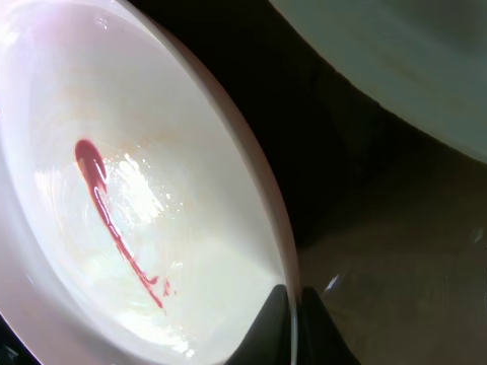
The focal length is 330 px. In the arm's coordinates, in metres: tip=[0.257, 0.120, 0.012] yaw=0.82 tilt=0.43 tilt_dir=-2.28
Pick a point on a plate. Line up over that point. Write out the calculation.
Plate: pixel (124, 172)
Where the gripper would land: (319, 258)
Error right in the image ~ -0.079 m
Error up in the image ~ 0.021 m
Image right, in the arm's axes = (cos(yaw), sin(yaw)) = (cos(0.82), sin(0.82)) = (0.682, 0.731)
Image up, in the arm's axes = (-sin(yaw), cos(yaw)) = (-0.731, 0.682)
Move = error right * image right + error up * image up = -0.079 * (0.682, 0.731) + 0.021 * (-0.731, 0.682) = (-0.069, -0.043) m
Target = tip + move = (0.257, 0.120) + (-0.069, -0.043) = (0.188, 0.077) m
Length of the move = sqrt((-0.069)**2 + (-0.043)**2) = 0.081 m
Lined up before moving (within 0.02 m)? 0.081 >= 0.02, so no
